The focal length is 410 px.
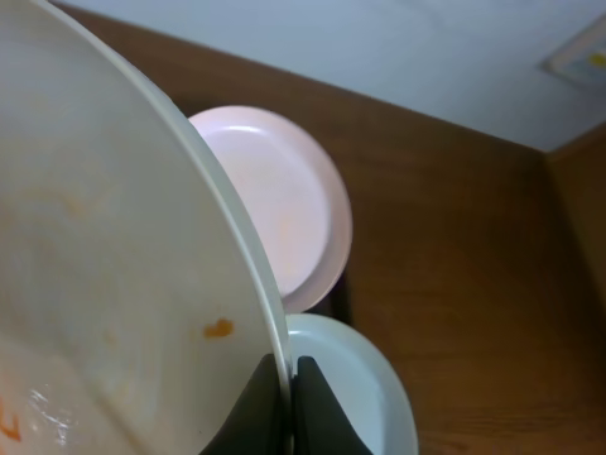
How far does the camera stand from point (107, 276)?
0.123 m

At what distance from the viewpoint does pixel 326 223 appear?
395 millimetres

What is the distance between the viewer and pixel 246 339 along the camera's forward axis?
0.107 meters

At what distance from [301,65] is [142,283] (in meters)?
0.430

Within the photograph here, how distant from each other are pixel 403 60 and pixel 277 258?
0.307 meters

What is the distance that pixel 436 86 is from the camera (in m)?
0.552

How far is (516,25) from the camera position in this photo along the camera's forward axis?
474mm

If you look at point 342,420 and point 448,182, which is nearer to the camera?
point 342,420

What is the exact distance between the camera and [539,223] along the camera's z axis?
63.7cm

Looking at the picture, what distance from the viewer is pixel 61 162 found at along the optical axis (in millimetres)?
114

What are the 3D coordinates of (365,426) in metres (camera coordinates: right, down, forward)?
(0.052, 0.166, 0.343)

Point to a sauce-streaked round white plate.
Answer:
(39, 253)

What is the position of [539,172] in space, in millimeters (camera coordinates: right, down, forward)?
(400, -93, 705)

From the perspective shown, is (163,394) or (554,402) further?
(554,402)

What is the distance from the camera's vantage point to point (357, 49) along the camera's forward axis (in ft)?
1.576

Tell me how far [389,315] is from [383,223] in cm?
10.5

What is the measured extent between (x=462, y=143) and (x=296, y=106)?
11.32 inches

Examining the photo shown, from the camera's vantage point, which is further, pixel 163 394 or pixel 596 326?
pixel 596 326
